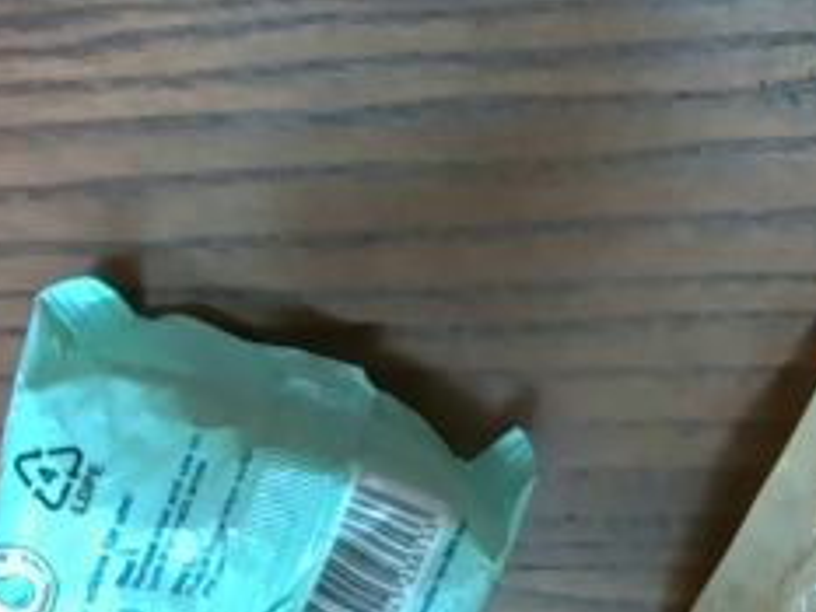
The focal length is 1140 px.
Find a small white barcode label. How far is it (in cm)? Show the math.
Location: (397, 522)
Endpoints: (330, 550), (414, 592)
Size in pixels = √((414 − 330)² + (592 − 550)²) = 94 px
Actual size ≈ 1.4 cm
Depth = focal length × actual size ÷ size in pixels = 1140 × 1.4 ÷ 94 = 17.0 cm
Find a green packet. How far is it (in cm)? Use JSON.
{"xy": [250, 540], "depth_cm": 16.7}
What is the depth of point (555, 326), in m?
0.18
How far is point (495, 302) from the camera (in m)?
0.18
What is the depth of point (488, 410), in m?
0.19
